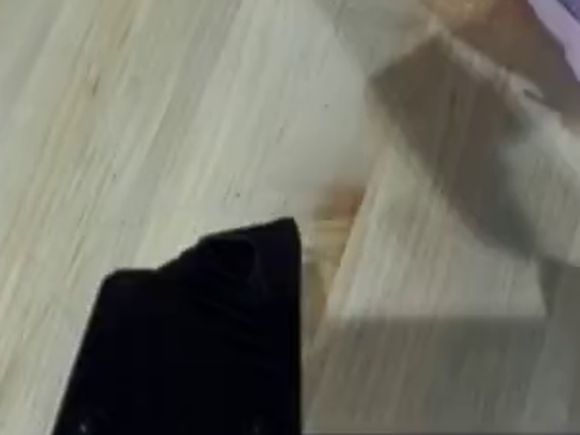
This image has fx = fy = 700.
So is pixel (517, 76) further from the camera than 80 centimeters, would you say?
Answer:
no
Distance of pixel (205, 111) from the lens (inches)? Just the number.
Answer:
13.4
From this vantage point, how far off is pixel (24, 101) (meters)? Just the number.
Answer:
0.356
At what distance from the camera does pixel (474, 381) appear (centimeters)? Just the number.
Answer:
29.6
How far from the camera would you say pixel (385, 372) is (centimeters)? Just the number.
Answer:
30.2
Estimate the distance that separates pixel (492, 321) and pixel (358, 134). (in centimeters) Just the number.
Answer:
10.2
